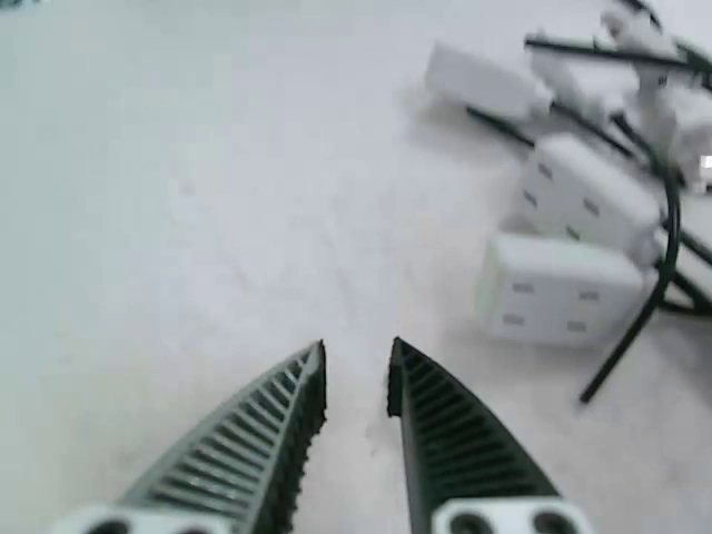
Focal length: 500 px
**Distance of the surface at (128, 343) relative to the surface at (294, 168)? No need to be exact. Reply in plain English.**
The actual distance between the surface at (294, 168) and the surface at (128, 343) is close to 11 centimeters.

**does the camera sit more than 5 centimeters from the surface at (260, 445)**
Yes.

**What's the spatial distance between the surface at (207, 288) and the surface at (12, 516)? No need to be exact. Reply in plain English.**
The actual distance between the surface at (207, 288) and the surface at (12, 516) is close to 12 centimeters.

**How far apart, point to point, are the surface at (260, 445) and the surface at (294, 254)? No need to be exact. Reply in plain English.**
The distance from the surface at (260, 445) to the surface at (294, 254) is 14 centimeters.

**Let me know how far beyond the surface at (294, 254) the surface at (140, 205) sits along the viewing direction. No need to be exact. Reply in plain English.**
The range offset of the surface at (140, 205) beyond the surface at (294, 254) is 4 centimeters.

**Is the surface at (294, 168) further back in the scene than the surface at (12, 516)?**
Yes.

